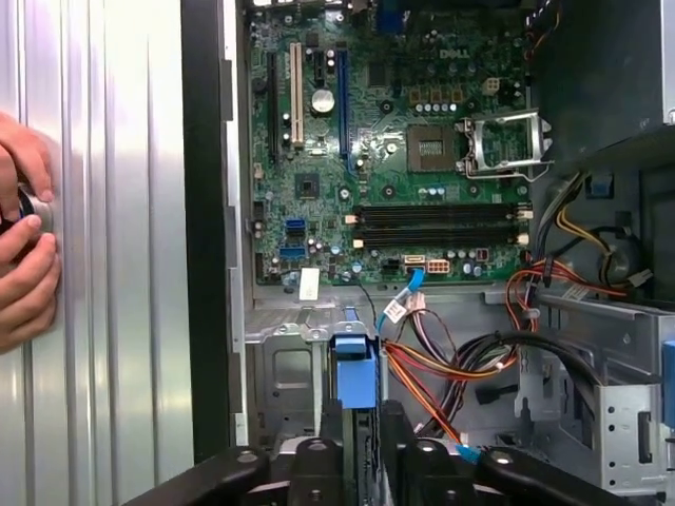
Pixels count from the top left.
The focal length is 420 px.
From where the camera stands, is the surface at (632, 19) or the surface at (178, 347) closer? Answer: Pretty sure it's the surface at (632, 19).
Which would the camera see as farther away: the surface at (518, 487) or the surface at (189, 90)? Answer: That's the surface at (189, 90).
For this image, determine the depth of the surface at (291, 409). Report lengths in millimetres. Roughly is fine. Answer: About 383mm.
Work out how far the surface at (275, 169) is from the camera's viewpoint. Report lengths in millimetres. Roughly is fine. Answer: That's 367mm.
